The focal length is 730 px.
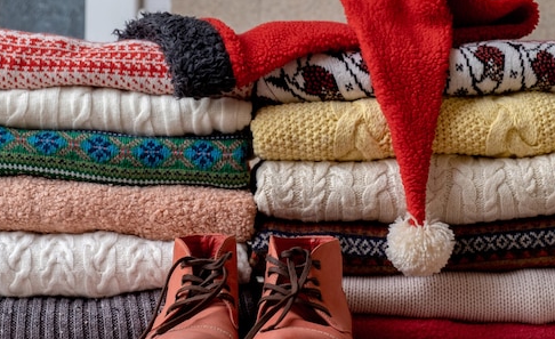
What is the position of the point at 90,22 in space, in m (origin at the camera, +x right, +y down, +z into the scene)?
(-0.31, -0.24, 1.20)

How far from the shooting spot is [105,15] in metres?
1.20

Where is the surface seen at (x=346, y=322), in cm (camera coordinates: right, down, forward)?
(7, 16, 75)

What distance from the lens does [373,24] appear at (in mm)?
847

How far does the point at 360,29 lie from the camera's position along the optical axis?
85 cm

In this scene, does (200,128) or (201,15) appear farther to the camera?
(201,15)

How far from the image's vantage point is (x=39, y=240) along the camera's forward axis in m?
0.85

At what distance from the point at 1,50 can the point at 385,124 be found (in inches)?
17.8

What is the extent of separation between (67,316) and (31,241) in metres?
0.10

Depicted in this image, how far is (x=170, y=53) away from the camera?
818 millimetres

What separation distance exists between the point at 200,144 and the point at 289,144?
106 mm

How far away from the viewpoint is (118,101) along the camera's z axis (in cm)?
86

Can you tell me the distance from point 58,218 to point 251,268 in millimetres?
230

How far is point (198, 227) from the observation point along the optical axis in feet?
2.75

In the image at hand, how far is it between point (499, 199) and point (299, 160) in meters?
0.23

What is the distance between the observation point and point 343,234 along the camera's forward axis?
85 cm

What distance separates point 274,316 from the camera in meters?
0.71

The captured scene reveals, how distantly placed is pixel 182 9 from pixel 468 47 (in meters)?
0.50

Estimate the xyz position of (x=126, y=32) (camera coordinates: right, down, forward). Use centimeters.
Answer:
(-20, -18, 96)

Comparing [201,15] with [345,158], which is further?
[201,15]

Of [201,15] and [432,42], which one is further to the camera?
[201,15]
